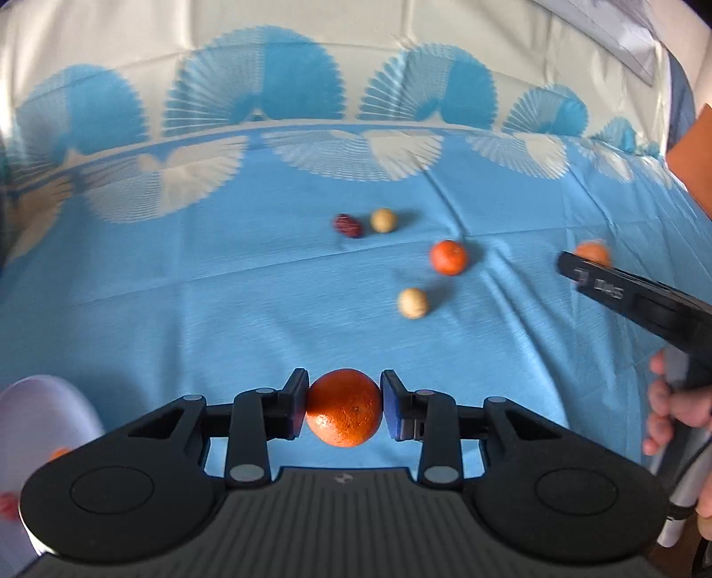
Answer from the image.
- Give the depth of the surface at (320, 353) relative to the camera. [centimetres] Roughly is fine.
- The surface at (320, 353) is at a depth of 27cm.
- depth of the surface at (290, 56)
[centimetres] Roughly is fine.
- In camera coordinates, the surface at (290, 56) has a depth of 37cm.
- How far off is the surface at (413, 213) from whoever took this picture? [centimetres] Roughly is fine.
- In this image, the depth of the surface at (413, 213) is roughly 37cm.
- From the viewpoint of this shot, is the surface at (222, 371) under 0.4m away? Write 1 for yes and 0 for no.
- 1
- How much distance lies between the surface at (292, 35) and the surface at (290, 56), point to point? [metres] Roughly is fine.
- A string stretched from the surface at (292, 35) to the surface at (290, 56) would measure 0.03m.
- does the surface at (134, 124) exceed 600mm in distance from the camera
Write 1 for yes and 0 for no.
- 0
